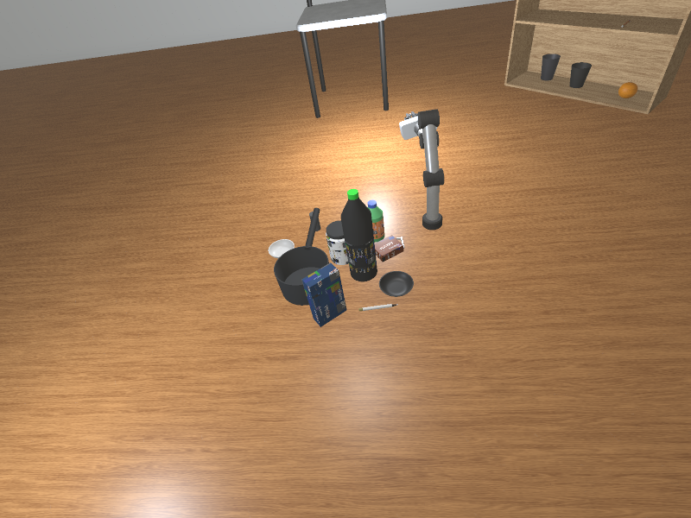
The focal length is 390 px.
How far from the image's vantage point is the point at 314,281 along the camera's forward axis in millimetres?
1029

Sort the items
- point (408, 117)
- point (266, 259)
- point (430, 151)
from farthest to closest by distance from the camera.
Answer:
1. point (408, 117)
2. point (266, 259)
3. point (430, 151)

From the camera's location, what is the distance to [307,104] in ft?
7.67

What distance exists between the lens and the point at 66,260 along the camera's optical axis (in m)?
1.53

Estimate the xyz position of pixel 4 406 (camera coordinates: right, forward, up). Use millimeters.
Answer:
(-940, 1080, -406)

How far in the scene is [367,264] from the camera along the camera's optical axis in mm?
1193

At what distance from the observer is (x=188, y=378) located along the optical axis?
106.7 cm

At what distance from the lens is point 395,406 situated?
3.071 feet

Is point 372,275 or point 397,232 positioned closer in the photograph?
point 372,275

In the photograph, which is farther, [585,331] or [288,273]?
[288,273]

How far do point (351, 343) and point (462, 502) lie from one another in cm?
45.1

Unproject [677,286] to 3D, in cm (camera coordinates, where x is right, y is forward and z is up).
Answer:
(91.3, 107.6, -7.5)

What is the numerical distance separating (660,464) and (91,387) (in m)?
1.37

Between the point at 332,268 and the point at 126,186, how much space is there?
1388 mm

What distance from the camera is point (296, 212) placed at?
1558 millimetres

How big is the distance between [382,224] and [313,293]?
0.42m

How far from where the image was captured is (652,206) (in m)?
1.32
